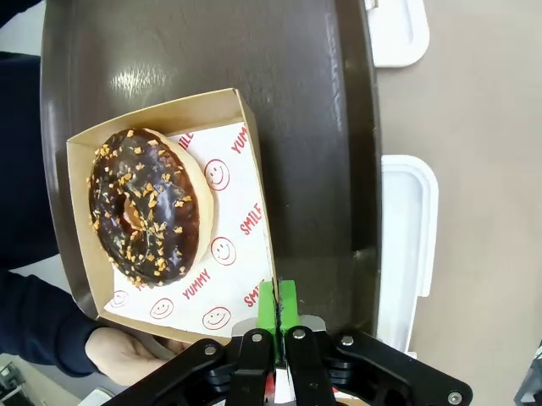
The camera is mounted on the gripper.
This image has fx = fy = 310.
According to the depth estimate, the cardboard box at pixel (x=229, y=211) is 17.3 cm from the camera.
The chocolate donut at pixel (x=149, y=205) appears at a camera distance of 14.7 cm.
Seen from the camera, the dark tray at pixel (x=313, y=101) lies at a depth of 16.3 cm.
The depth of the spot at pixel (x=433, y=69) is 31.5 cm.
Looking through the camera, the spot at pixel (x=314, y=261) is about 18.3 cm away.
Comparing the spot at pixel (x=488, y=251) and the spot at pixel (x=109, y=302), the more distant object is the spot at pixel (x=488, y=251).
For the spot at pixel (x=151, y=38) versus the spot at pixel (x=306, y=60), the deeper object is the spot at pixel (x=151, y=38).
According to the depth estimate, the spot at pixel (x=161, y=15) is 17.9 cm from the camera.
